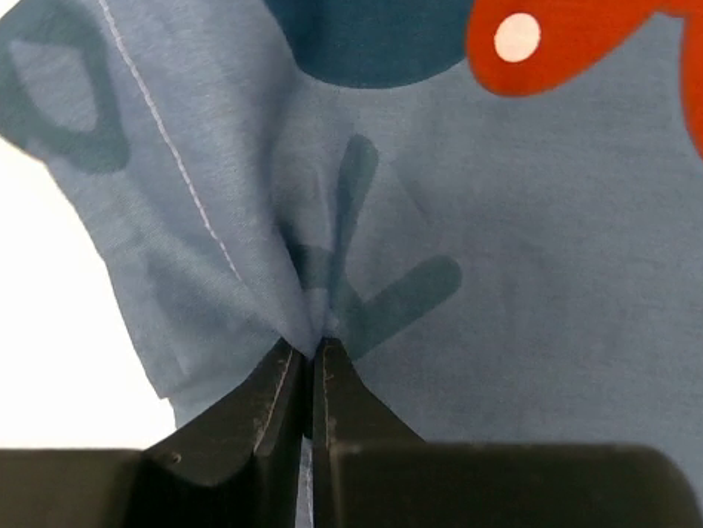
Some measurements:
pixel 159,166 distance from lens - 147 mm
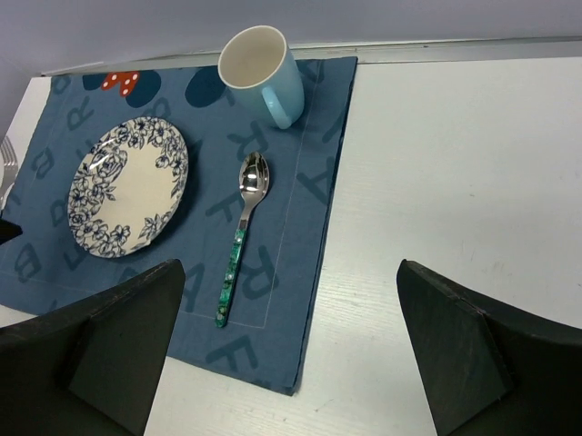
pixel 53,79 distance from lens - 688 mm
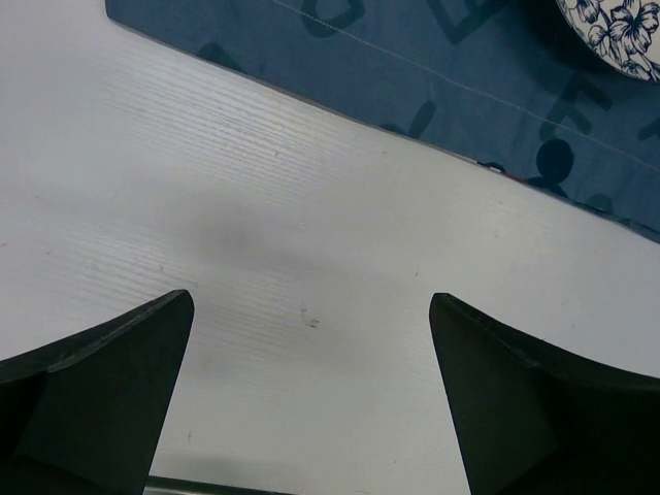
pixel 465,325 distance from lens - 112 mm
